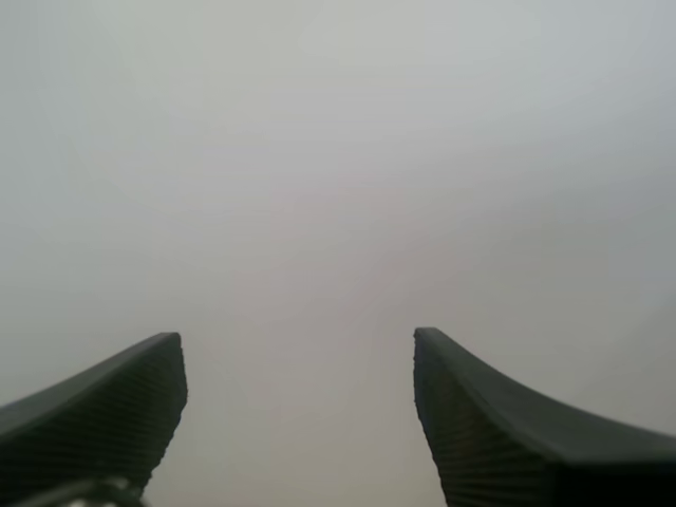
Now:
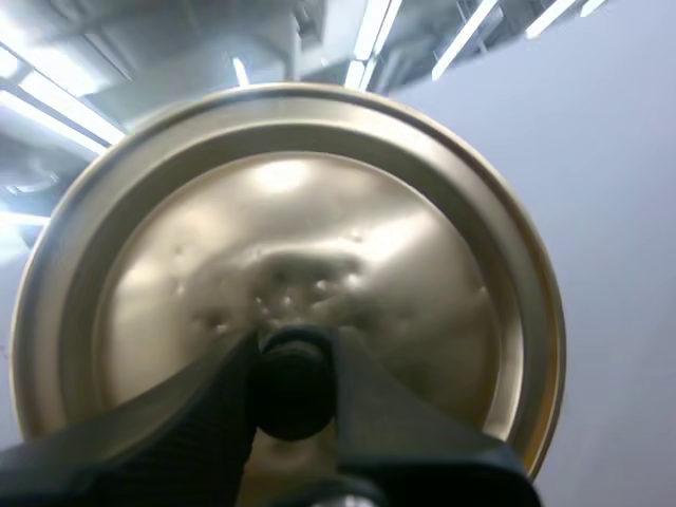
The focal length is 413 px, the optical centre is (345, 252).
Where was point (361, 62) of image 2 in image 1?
out of view
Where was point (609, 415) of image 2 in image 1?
[621, 333]
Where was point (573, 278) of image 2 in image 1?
[639, 171]
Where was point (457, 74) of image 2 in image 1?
out of view
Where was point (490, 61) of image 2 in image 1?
out of view
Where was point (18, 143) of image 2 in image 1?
out of view
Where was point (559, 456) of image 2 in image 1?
[552, 360]
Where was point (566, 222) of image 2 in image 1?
[658, 101]
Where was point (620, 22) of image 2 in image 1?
out of view
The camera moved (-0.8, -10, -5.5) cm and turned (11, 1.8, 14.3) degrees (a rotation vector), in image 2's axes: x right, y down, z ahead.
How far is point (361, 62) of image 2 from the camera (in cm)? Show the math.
In image 1: out of view, so can't triangulate
Depth ≈ 341.9 cm
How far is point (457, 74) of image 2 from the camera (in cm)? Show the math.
In image 1: out of view, so can't triangulate
Depth ≈ 46.6 cm
